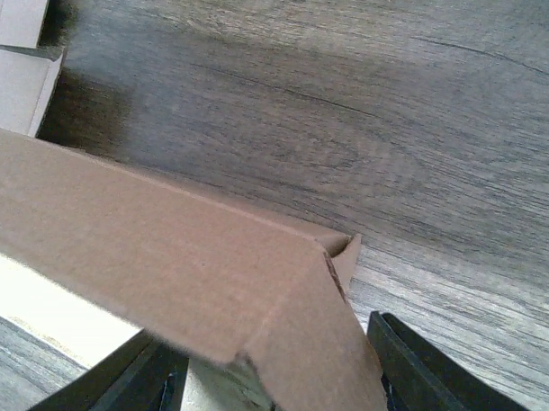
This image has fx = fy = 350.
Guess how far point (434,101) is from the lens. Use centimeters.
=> 17 centimeters
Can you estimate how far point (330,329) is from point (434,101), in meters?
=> 0.14 meters
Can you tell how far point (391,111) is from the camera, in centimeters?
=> 18 centimeters
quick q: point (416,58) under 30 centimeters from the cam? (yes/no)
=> yes
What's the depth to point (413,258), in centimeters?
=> 17 centimeters
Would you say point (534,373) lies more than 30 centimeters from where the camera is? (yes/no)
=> no
